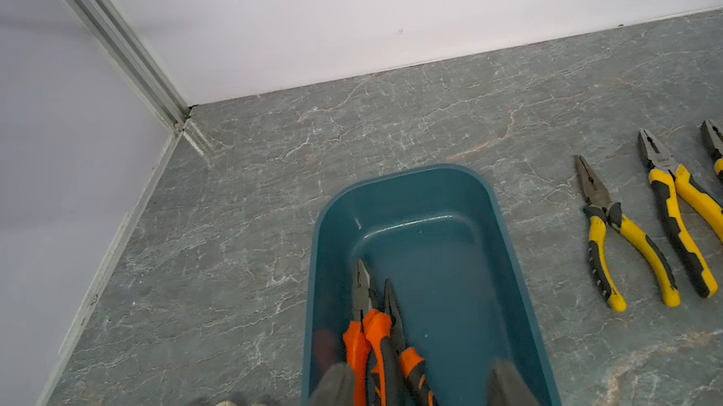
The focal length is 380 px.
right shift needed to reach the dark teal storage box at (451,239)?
Yes.
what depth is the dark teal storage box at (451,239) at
38.3 cm.
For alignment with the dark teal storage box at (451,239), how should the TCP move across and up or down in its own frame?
Right by 4.0 cm, then down by 14.4 cm.
